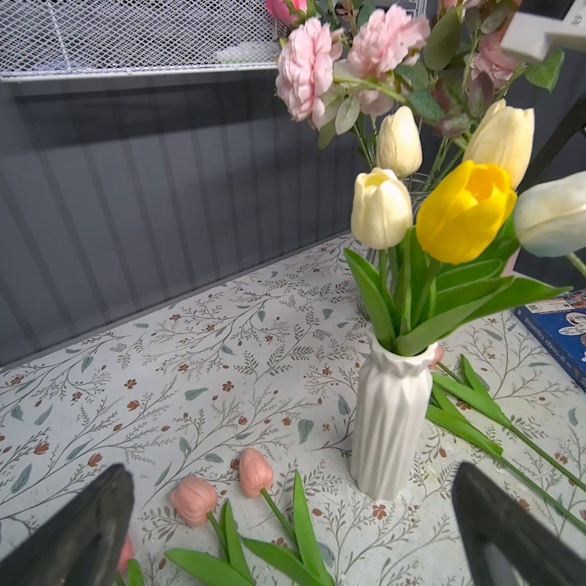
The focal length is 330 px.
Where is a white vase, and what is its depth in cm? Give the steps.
Pixel: (394, 379)
Edge pixels: (355, 415), (423, 424)
Apparent span = √((423 - 355)² + (424 - 415)²) = 69 px
Physical span ≈ 5.6 cm
Depth = focal length × physical span / apparent span = 330 × 5.6 / 69 = 26.8 cm
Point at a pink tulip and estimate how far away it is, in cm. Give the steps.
Pixel: (193, 497)
Edge pixels: (179, 484), (207, 512)
Apparent span = √((207 - 179)² + (512 - 484)²) = 40 px
Physical span ≈ 3.7 cm
Depth = focal length × physical span / apparent span = 330 × 3.7 / 40 = 30.5 cm
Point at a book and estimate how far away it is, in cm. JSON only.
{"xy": [574, 324], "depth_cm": 49.4}
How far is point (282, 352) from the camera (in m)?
0.509
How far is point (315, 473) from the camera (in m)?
0.360
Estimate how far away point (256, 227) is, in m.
0.719
